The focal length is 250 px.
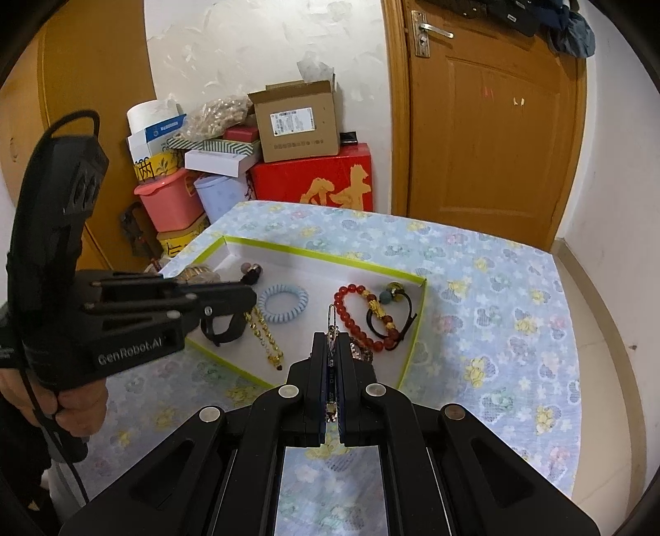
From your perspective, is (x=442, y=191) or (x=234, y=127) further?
(x=442, y=191)

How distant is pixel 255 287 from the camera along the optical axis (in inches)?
11.68

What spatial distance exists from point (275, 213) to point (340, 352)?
37.5 centimetres

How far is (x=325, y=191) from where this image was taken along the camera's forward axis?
81.1 centimetres

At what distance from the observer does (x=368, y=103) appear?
0.727 meters

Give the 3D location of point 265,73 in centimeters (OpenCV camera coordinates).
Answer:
(-22.6, -72.3, 66.8)

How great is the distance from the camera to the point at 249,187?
2.609ft

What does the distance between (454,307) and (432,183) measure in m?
0.780

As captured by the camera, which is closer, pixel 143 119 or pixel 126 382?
pixel 126 382

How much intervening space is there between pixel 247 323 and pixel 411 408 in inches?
8.79

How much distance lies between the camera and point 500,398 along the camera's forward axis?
166 millimetres

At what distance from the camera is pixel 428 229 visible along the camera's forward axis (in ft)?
1.152

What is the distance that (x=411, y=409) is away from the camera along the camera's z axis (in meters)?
0.066

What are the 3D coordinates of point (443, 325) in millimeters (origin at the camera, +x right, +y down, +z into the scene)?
(115, 49, 233)

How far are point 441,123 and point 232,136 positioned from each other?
0.693 m

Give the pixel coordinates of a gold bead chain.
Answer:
[264,334]

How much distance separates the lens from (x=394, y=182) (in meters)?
0.914

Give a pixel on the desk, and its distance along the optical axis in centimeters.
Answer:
(495, 289), 25.5 centimeters

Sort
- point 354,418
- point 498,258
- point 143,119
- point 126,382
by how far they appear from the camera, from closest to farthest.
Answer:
point 354,418, point 126,382, point 498,258, point 143,119
